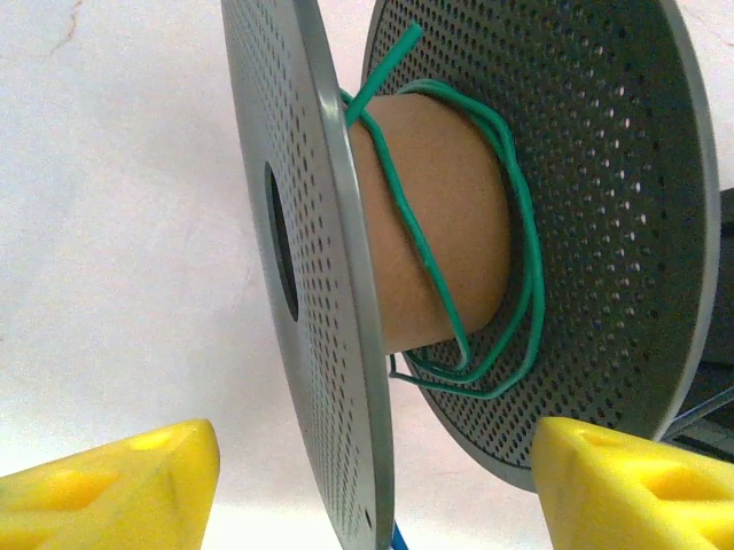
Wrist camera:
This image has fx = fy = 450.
Q: So how far away from us is the spot at pixel 131,364 in this picture in cm?
A: Its depth is about 22.7 cm.
Q: Estimate the distance between the camera and the spot at pixel 211,227. (in cm)
A: 24.4 cm.
Q: I want to know how far the spot at pixel 336,118 is from the camera. (in cm)
A: Somewhere near 7.5 cm.
Q: Seen from the camera, which is farther off, the spot at pixel 713,31 or the spot at pixel 104,40?
A: The spot at pixel 713,31.
Q: The spot at pixel 80,169 is how far from the camera in cm?
A: It's about 23.0 cm away.
Q: The spot at pixel 80,169 to the spot at pixel 211,227, how far in cm?
A: About 7.1 cm apart.
